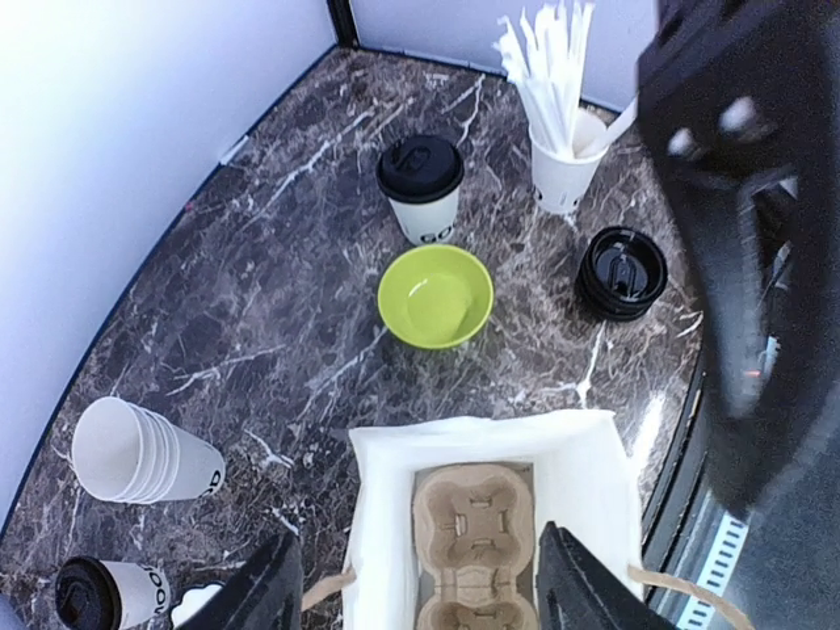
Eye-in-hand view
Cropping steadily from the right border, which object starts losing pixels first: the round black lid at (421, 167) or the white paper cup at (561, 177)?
the white paper cup

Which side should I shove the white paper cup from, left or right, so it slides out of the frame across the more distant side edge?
right

